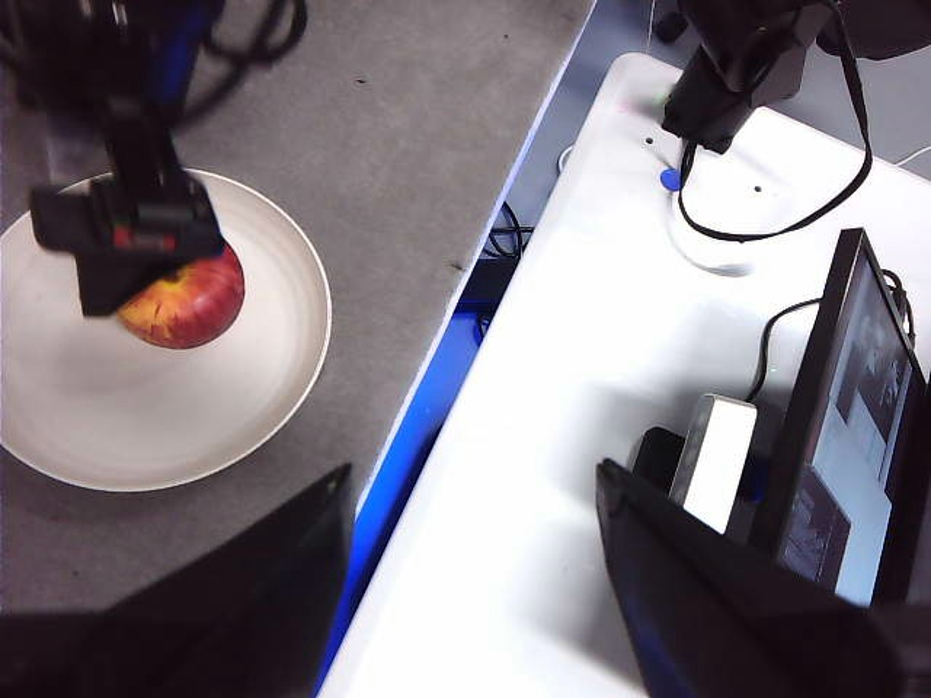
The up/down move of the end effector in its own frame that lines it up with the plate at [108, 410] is 9.3 centimeters down.
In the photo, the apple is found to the left of the gripper.
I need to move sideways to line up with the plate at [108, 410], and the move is 20.9 centimeters left.
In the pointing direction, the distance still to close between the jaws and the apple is 23.4 centimeters.
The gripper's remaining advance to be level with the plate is 22.7 centimeters.
